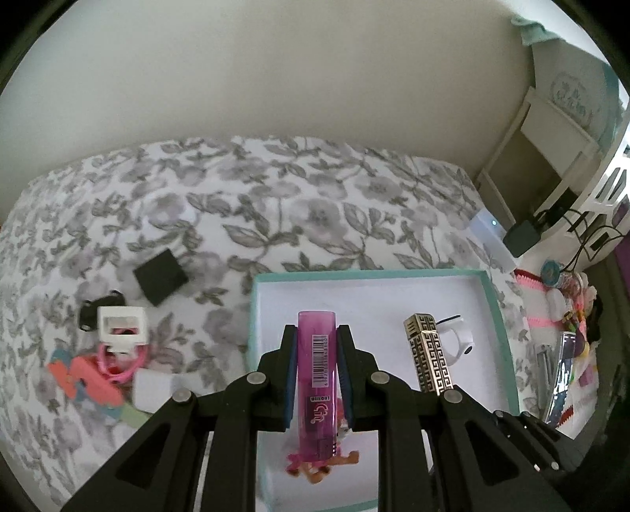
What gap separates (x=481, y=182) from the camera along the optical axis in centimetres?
48.1

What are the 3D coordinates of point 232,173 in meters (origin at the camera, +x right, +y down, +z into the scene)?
(-0.122, -0.145, 0.328)

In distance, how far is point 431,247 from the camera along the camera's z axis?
30.6cm

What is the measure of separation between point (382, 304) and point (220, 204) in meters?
0.230

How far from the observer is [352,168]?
364 mm

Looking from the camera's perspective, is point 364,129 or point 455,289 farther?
point 364,129

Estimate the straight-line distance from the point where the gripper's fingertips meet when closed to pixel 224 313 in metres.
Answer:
0.134

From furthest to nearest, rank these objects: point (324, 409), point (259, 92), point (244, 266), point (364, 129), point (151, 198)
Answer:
point (364, 129)
point (259, 92)
point (151, 198)
point (244, 266)
point (324, 409)

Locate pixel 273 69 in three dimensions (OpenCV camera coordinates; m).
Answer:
(-0.070, -0.348, 0.307)

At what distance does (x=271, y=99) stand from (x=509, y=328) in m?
0.546

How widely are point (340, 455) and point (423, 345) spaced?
0.113 m

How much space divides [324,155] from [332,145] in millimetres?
40

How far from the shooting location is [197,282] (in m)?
0.241

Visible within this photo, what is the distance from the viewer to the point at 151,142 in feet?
1.250

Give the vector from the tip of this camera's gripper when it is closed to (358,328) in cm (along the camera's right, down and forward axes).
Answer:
(4.5, 2.4, 10.6)

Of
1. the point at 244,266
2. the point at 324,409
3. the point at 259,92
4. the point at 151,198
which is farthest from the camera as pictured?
the point at 259,92

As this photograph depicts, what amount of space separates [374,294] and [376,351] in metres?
0.063

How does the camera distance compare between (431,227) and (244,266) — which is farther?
(431,227)

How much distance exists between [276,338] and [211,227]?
0.516ft

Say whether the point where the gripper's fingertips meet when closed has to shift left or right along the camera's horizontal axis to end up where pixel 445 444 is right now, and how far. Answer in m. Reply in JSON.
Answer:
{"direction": "right", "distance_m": 0.040}

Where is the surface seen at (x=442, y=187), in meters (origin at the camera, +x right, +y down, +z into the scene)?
(0.238, -0.153, 0.384)

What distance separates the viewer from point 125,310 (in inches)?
6.77

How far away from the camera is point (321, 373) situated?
110mm

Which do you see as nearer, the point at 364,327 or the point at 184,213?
the point at 364,327

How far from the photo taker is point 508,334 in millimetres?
255

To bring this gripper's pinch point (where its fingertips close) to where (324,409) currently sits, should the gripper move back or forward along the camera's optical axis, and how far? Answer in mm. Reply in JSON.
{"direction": "back", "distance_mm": 27}

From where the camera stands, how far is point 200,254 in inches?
10.14
